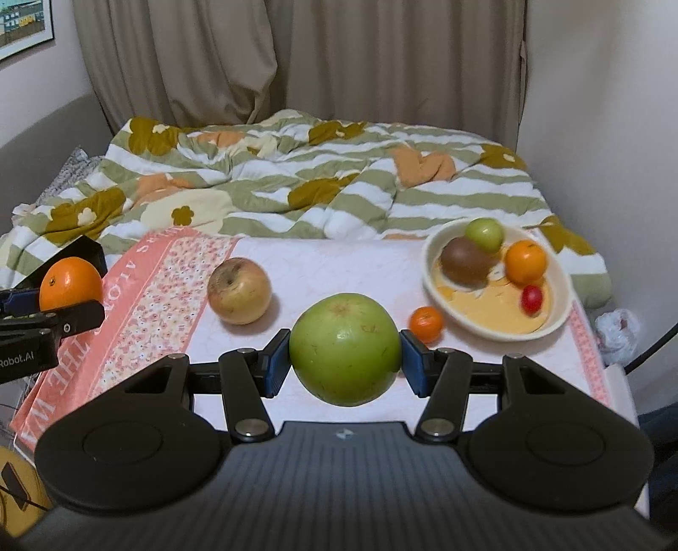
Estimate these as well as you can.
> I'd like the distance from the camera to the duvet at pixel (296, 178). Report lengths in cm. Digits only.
90.1
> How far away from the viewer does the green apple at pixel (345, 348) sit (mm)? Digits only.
111
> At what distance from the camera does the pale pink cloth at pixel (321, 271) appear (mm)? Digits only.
397
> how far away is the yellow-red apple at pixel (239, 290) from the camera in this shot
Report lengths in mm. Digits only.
303
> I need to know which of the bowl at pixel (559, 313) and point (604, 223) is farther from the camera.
point (604, 223)
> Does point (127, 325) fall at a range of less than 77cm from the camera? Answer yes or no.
yes
